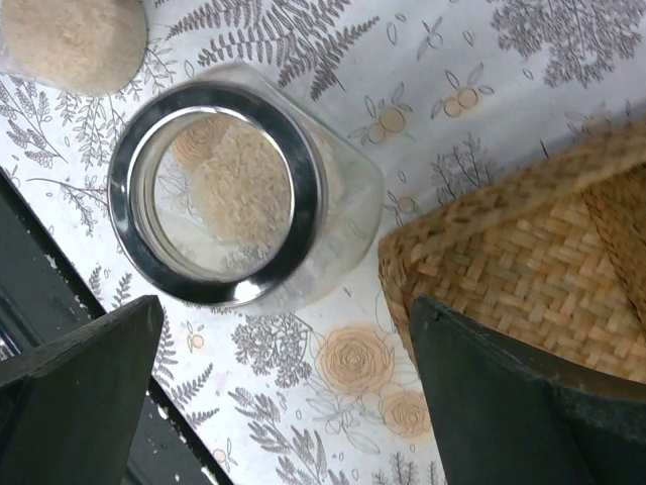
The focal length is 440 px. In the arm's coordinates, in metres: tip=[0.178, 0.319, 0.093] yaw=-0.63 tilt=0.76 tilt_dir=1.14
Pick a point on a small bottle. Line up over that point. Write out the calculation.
Small bottle: at (247, 192)
Where the gripper would land: (315, 260)
Offset right in the image ≈ -0.037 m
Offset up in the image ≈ 0.035 m
Image right, in the arm's axes = (cos(yaw), sin(yaw)) = (cos(-0.63), sin(-0.63)) = (0.808, -0.589)
Image up, in the arm's axes = (-sin(yaw), cos(yaw)) = (0.589, 0.808)
Move = offset right × image right + offset up × image up = -0.037 × (0.808, -0.589) + 0.035 × (0.589, 0.808) = (-0.009, 0.050) m
Target = tip + move = (0.178, 0.319) + (-0.009, 0.050) = (0.169, 0.369) m
Length of the move = √((-0.009)² + 0.050²) = 0.051 m
Already lined up (within 0.02 m)? 0.051 ≥ 0.02, so no
